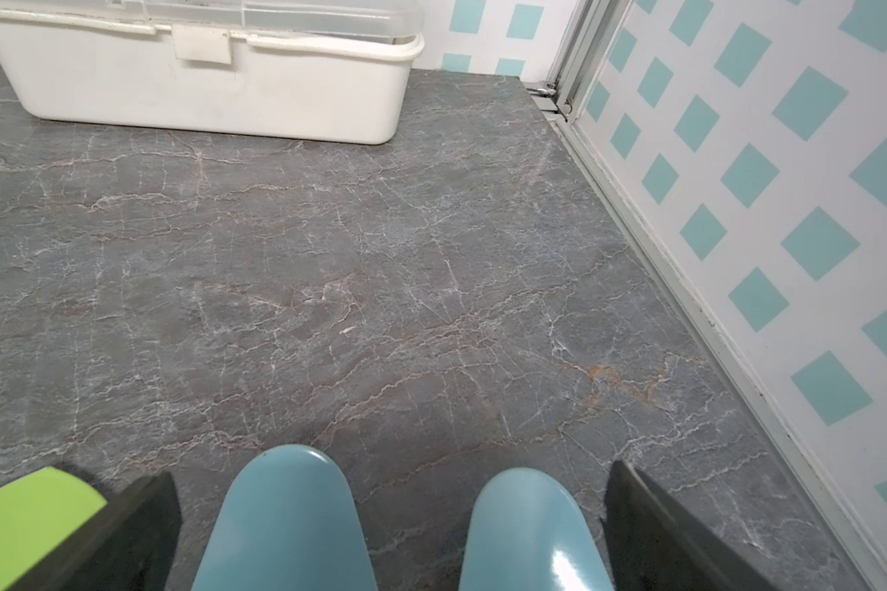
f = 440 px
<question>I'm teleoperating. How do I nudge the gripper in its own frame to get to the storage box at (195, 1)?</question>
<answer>4.3 inches left, 3.8 inches up, 8.8 inches forward</answer>
